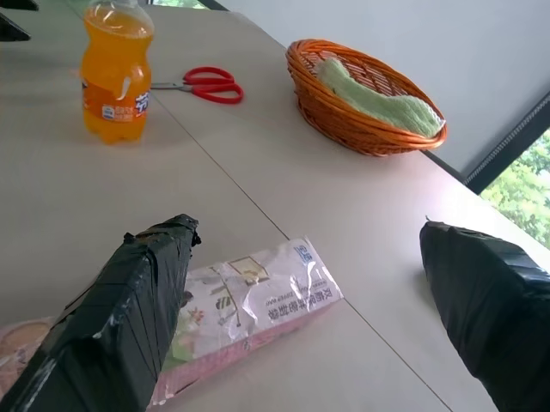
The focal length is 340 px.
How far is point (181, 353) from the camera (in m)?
0.18
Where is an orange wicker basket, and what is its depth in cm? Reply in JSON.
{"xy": [348, 126], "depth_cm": 43.5}
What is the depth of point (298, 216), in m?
0.35
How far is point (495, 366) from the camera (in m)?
0.07
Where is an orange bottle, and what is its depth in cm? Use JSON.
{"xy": [115, 72], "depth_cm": 28.1}
